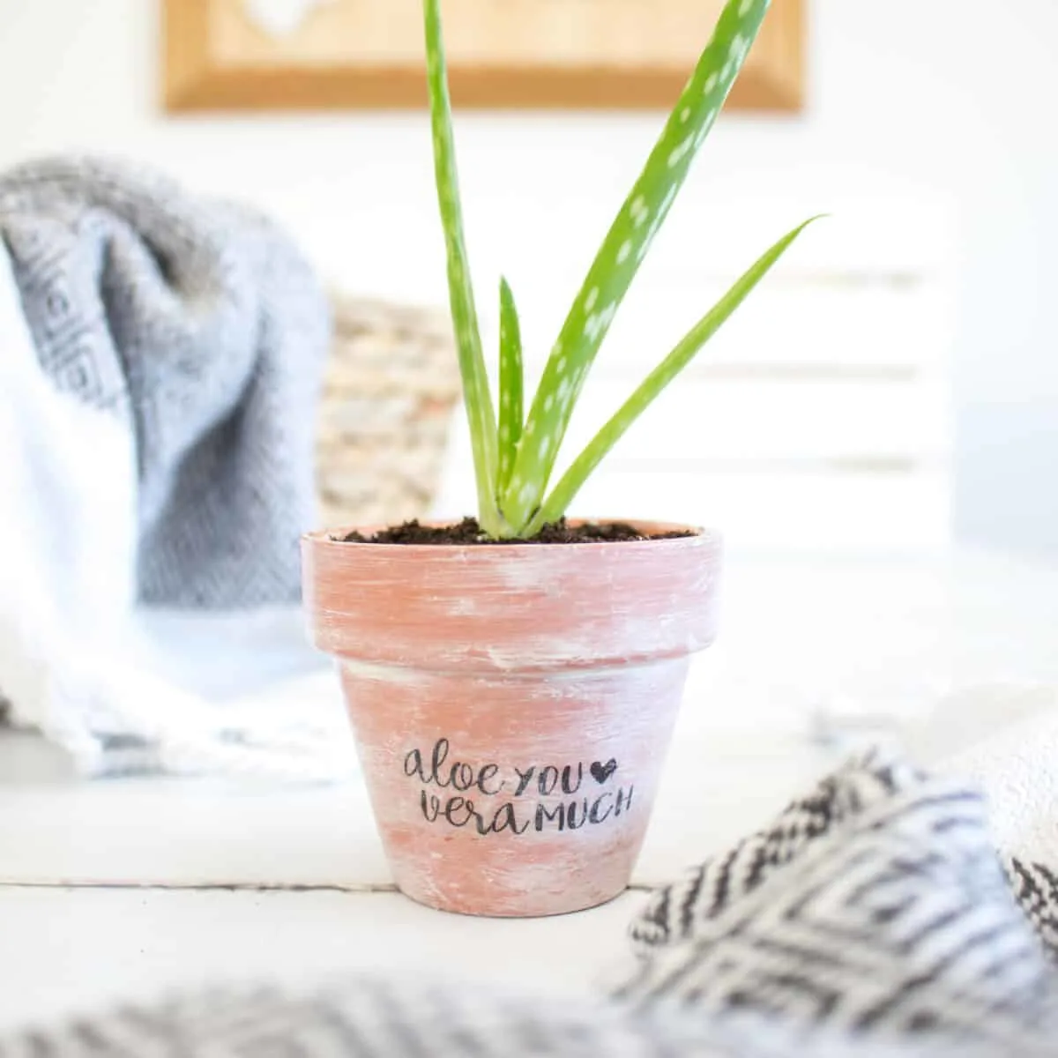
How long does the aloe leaf located at [658, 385] measure from end to end?
A. 15.9 centimeters B. 5.0 centimeters C. 10.8 centimeters D. 7.3 centimeters
=> C
How wide does the painted pot located at [512, 704] measure?
A. 4.3 centimeters B. 9.1 centimeters C. 6.2 centimeters
=> B
What is the distance between the woven basket located at [384, 412] and the painted pot located at [512, 704], measured point to point?
A. 230.1 centimeters B. 107.4 centimeters C. 50.2 centimeters
=> C
How far away does the aloe leaf located at [658, 385] sit from the point where this was shot?
A. 22.0 centimeters B. 45.0 centimeters
=> B
